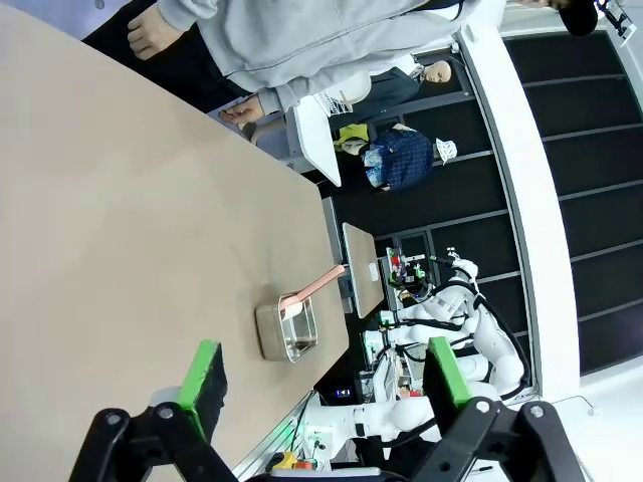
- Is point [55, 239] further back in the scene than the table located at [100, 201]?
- No
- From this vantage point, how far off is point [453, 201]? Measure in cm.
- Point [453, 201] sits about 398.6 centimeters away.
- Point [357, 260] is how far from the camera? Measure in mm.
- The camera is 2261 millimeters from point [357, 260].
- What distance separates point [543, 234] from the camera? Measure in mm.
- Estimated at 3327 millimeters.
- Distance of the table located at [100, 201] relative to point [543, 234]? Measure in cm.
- I'd say 392.5 centimeters.
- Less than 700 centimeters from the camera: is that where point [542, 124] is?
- Yes
